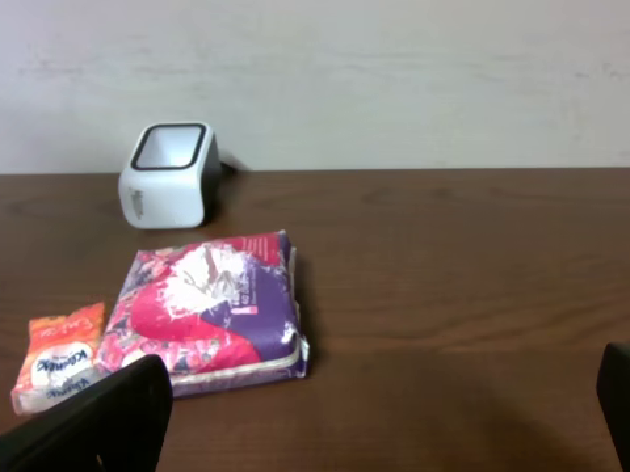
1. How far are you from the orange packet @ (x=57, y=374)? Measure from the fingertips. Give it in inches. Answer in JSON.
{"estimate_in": 10.3}
